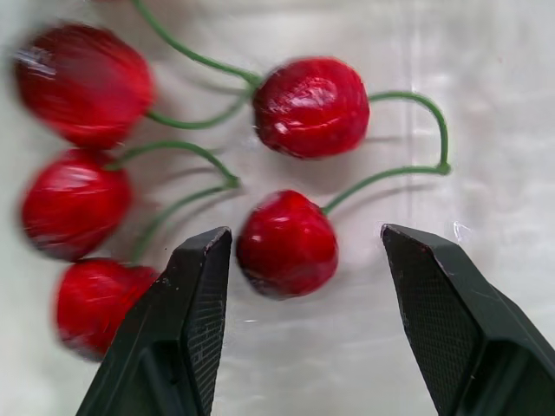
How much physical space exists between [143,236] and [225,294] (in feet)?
0.111

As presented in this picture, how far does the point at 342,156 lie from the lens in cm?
10.8

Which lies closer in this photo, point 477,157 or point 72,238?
point 72,238

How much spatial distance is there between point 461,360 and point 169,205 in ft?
0.287

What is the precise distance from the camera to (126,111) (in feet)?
0.287

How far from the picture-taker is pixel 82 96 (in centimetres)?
8.2

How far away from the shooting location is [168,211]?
0.108 m

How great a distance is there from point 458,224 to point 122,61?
11.2 cm

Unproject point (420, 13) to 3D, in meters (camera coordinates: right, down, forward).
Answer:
(0.045, -0.061, 0.104)

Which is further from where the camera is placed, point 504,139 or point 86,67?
point 504,139

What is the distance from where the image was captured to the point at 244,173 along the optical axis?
0.352ft

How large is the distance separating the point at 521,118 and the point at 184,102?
0.108 metres

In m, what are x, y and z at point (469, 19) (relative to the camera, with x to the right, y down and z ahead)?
(0.061, -0.060, 0.105)

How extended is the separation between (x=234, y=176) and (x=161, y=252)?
0.034m

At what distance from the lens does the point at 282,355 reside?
11.1cm

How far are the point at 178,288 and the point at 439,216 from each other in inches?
3.38

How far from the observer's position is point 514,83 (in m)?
0.108

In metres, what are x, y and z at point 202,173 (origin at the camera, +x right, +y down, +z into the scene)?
(-0.023, -0.011, 0.107)

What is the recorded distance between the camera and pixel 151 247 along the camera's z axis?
4.30 inches

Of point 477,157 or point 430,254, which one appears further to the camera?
point 477,157

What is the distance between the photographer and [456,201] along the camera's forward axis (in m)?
0.111
